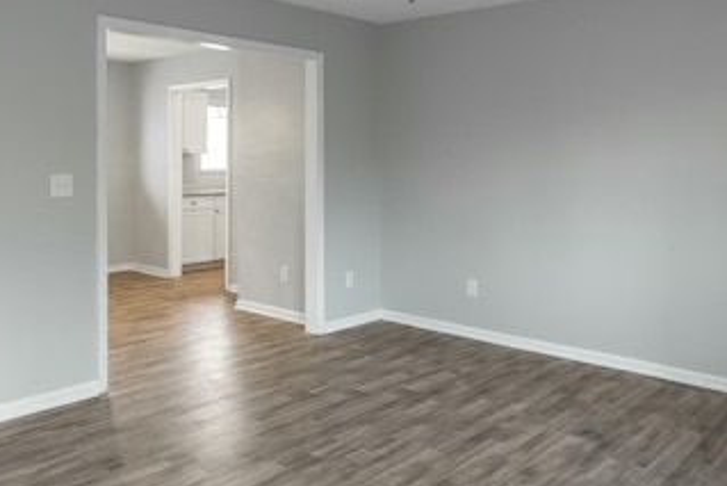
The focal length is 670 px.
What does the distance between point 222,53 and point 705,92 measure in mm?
4403

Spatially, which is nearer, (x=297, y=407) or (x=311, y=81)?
(x=297, y=407)

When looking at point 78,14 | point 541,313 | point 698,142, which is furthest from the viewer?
point 541,313

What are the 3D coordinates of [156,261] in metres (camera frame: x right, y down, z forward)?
(-2.38, 0.19, 7.56)

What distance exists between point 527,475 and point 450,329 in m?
2.32

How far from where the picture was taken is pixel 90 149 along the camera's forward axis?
3577 millimetres

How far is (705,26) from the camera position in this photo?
4012mm

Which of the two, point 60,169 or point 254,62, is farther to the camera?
point 254,62

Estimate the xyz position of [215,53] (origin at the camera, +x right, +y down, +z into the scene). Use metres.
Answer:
(-1.54, -1.95, 6.61)

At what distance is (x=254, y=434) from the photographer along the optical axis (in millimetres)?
3346

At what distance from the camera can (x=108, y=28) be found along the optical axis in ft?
11.7

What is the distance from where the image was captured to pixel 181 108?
730 centimetres

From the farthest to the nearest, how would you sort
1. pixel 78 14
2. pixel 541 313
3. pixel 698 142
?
pixel 541 313, pixel 698 142, pixel 78 14

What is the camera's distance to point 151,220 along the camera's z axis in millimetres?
7543

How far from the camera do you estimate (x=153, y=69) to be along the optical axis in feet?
24.0

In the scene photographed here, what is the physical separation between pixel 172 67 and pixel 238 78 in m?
1.70

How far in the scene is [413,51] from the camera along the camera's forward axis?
5.27m

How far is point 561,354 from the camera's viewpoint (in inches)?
189

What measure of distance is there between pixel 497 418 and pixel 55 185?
2.61 metres

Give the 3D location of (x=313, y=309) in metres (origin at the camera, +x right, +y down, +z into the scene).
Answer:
(-0.40, 0.48, 5.21)

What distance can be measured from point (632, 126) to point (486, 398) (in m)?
1.93

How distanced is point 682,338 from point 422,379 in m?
1.58

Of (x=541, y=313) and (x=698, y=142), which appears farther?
(x=541, y=313)
